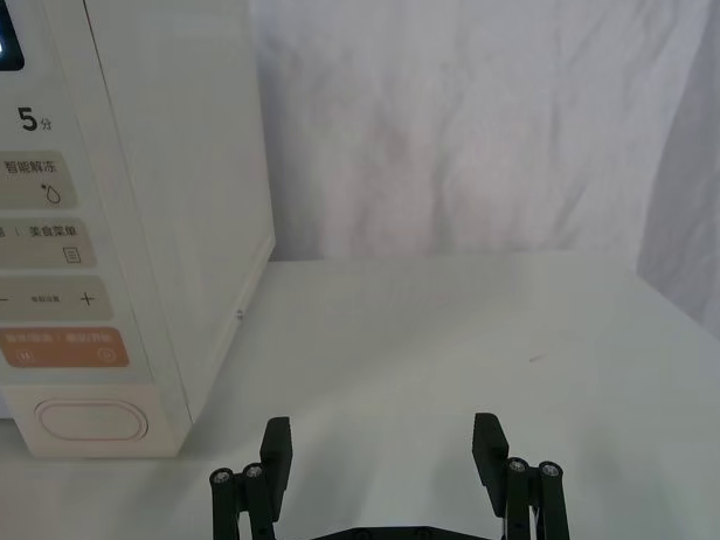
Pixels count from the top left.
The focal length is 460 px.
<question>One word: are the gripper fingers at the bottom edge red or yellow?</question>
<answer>Black</answer>
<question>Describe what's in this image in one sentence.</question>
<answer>A black two-finger gripper is open over an empty white tabletop, with a white appliance with a button panel on the left and a pale cloth hanging behind.</answer>
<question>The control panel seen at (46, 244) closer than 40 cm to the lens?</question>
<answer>Yes.</answer>
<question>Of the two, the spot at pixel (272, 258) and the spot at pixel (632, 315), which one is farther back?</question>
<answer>That's the spot at pixel (272, 258).</answer>
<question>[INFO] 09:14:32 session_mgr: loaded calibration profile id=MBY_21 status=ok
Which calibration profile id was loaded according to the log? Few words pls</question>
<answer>Profile MBY_21</answer>
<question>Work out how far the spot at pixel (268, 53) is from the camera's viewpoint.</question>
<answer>I'd estimate 47.3 cm.</answer>
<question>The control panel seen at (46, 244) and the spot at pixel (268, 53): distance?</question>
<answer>About 35.3 cm apart.</answer>
